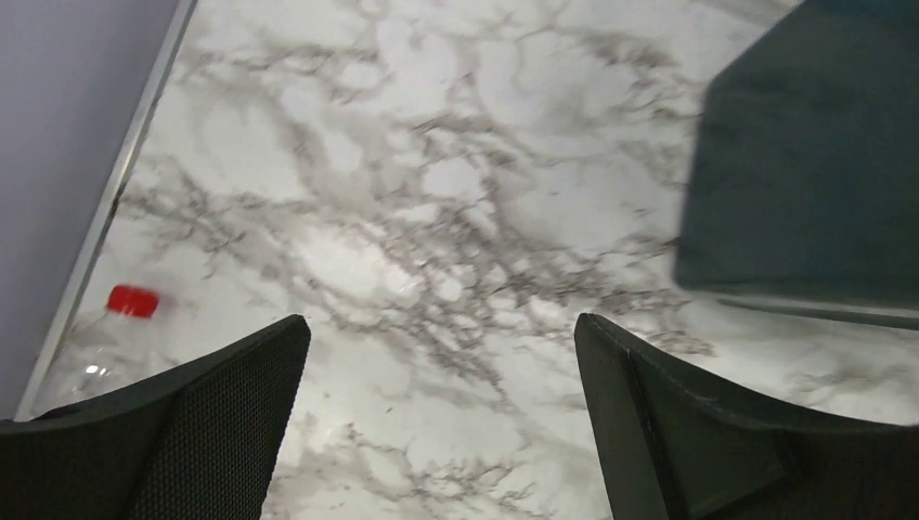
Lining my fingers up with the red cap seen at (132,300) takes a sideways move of 24.5 cm to the left.
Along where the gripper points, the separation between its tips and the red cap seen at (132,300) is 12.9 cm.
